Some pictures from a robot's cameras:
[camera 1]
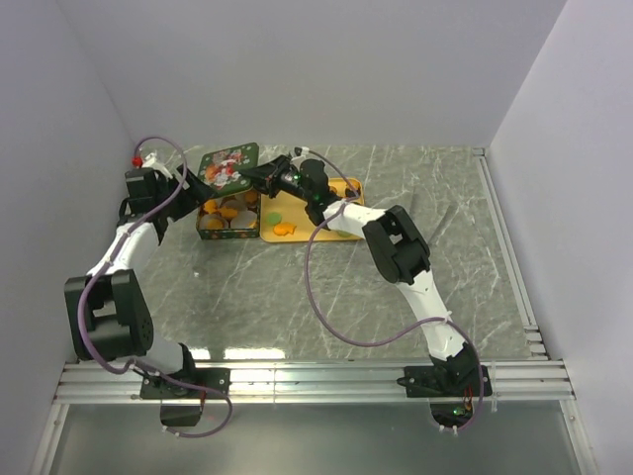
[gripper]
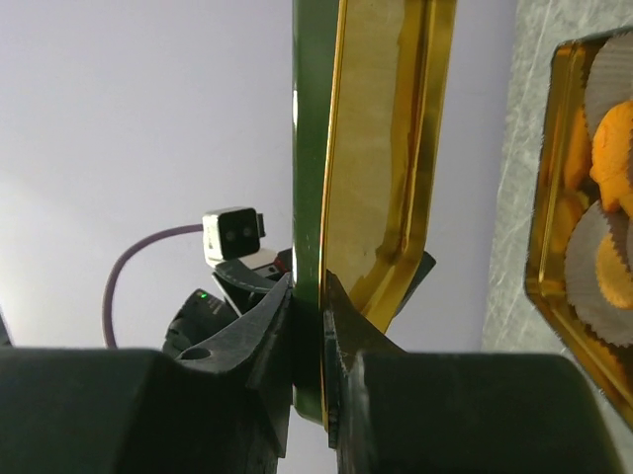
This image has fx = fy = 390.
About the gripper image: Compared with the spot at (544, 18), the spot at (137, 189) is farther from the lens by 22 cm.
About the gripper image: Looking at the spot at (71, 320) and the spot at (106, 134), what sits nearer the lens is the spot at (106, 134).
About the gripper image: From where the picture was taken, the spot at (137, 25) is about 50 cm away.
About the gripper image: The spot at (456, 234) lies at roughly 55 cm from the camera.
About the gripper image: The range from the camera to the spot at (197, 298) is 35 cm.
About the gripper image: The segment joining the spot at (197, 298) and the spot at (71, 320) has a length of 48 cm.
